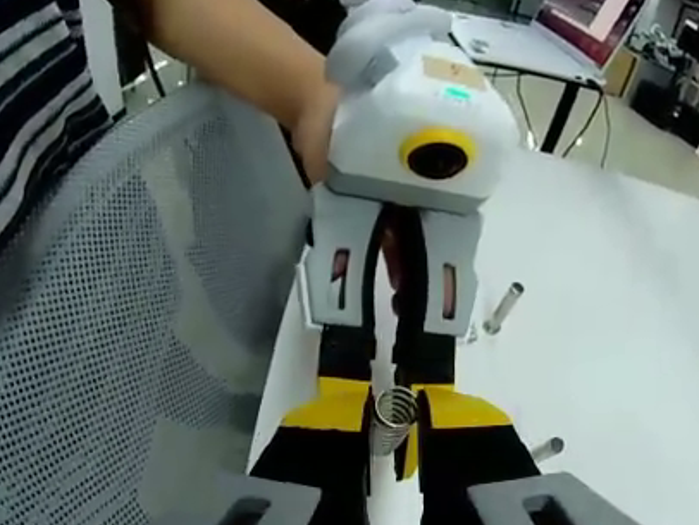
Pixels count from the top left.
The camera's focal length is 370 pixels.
Please identify which of the spot at <653, 21> and the spot at <407, 407> is nearest the camera.
spot at <407, 407>
checking depth order, the spot at <222, 181> or the spot at <630, 100> nearer the camera?
spot at <222, 181>
What depth would a depth sensor at the camera report for the spot at <512, 81>, in m? Digits only.
2.96
